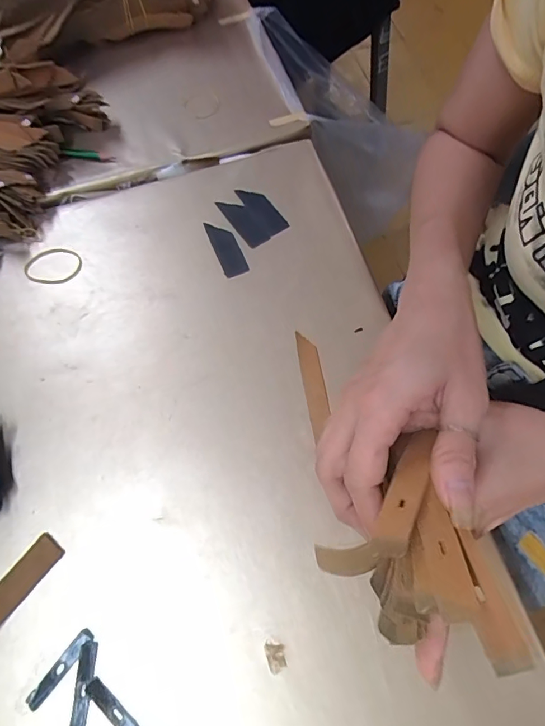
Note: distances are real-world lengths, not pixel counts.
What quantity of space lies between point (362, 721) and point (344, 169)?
2.411ft

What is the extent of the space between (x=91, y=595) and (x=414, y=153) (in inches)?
31.60

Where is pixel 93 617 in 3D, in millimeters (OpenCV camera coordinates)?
(-125, 178, 314)

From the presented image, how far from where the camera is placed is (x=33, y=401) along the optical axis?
0.374 meters

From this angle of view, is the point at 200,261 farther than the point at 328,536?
Yes

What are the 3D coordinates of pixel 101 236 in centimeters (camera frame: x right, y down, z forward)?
(-16.6, -12.2, 43.6)

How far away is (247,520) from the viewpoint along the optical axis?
0.333 meters

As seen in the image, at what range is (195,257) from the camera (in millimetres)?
424

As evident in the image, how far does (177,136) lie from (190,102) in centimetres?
5.2

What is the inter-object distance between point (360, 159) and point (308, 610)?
699mm

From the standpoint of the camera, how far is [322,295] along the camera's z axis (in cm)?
40.4

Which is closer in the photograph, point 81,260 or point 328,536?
point 328,536

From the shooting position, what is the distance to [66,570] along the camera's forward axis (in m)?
0.325

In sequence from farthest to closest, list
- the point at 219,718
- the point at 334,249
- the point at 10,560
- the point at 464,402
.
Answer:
1. the point at 334,249
2. the point at 10,560
3. the point at 219,718
4. the point at 464,402

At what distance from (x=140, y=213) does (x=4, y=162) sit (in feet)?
0.457

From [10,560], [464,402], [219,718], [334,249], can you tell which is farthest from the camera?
[334,249]

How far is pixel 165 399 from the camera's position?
36.9 cm

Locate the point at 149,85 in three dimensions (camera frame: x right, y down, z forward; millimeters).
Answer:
(-140, -316, 511)

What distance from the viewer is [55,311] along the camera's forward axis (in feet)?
1.331

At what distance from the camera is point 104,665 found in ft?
0.990

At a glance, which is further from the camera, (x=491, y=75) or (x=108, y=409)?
(x=108, y=409)

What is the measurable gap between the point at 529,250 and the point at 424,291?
69mm

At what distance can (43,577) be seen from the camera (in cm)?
32.2
